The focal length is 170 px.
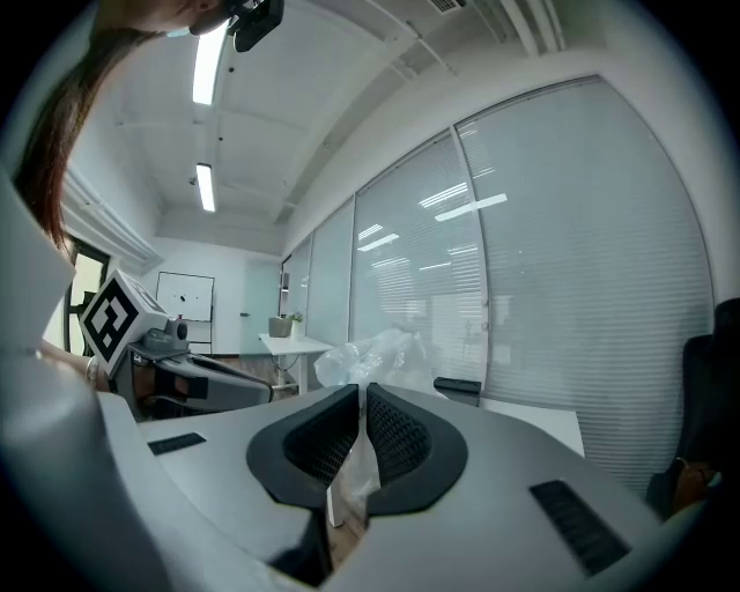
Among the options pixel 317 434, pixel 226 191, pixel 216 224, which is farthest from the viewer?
pixel 216 224

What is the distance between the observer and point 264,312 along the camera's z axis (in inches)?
136.95

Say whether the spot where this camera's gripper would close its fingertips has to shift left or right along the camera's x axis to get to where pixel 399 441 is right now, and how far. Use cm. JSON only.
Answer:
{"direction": "right", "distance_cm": 2.2}

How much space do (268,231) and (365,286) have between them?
11.728 feet

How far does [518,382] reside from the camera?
1.802ft

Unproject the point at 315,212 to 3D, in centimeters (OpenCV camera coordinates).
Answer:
(-83.6, -127.3, 243.3)

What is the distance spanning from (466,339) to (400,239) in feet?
2.463

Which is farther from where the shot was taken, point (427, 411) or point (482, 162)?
point (482, 162)

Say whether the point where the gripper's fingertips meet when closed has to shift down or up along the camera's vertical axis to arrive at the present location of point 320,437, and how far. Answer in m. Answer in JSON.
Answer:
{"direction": "down", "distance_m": 0.018}

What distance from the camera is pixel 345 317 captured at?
5.126 feet

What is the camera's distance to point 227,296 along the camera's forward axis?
117.98 inches

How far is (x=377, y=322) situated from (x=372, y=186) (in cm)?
121.9

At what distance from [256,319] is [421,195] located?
381.7 cm

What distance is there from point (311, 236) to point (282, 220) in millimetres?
2081

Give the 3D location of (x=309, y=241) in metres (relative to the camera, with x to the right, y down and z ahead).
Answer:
(-0.941, -0.849, 2.549)

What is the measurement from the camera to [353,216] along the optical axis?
5.298 feet

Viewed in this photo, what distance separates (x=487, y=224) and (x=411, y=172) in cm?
74.5

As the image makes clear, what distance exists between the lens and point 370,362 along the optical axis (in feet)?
0.371

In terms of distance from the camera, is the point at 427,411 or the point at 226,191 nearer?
the point at 427,411

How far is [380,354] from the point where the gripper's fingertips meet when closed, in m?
0.022

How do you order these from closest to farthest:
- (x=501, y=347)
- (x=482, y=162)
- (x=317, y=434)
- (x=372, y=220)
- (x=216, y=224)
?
(x=317, y=434) < (x=501, y=347) < (x=482, y=162) < (x=372, y=220) < (x=216, y=224)

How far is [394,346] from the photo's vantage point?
126mm

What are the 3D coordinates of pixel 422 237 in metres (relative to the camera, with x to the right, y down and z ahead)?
(0.320, -0.357, 1.011)

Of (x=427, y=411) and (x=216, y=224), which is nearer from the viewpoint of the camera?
(x=427, y=411)

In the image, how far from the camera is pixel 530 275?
0.566 meters

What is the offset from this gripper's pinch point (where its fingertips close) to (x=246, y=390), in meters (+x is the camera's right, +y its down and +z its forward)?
(-0.104, 0.032, 0.021)

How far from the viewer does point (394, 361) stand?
0.119 m
